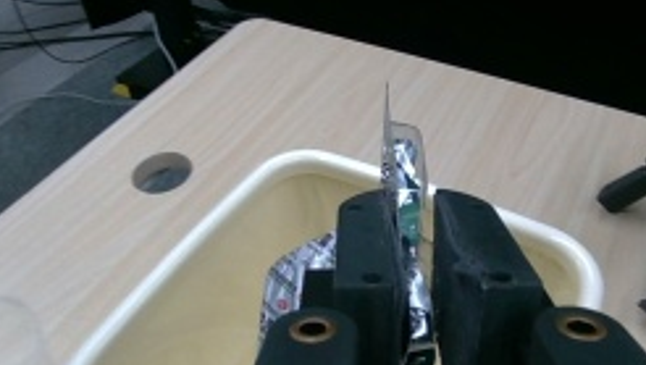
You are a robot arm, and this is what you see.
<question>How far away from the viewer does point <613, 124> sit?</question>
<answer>0.488m</answer>
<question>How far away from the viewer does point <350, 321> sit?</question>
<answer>0.072m</answer>
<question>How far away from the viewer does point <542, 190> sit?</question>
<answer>0.440m</answer>
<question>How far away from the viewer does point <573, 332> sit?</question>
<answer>0.069m</answer>
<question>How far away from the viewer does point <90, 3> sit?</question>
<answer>1.624m</answer>
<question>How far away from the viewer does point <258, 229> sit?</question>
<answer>0.270m</answer>
